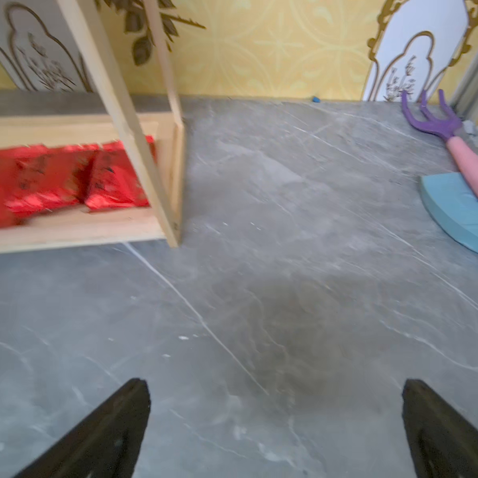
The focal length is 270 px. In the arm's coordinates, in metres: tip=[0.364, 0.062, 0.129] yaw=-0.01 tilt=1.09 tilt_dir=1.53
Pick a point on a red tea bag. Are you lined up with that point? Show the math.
Red tea bag: at (115, 190)
Spot straight below the gripper: (262, 420)
Offset right in the picture ≈ -0.143 m
Offset up in the picture ≈ 0.165 m
Picture right, in the arm's axes = (cos(yaw), sin(yaw)) = (cos(-0.01), sin(-0.01)) = (1.000, -0.010)
Picture up, in the arm's axes = (-sin(yaw), cos(yaw)) = (0.010, 1.000)
Move = offset right * picture right + offset up * picture up = -0.143 * (1.000, -0.010) + 0.165 * (0.010, 1.000) = (-0.141, 0.166) m
Goal = tip + move = (0.364, 0.062) + (-0.141, 0.166) = (0.223, 0.228) m
Length of the move = sqrt((-0.141)^2 + 0.166^2) = 0.218 m
Lined up (within 0.02 m)? 0.218 >= 0.02, so no
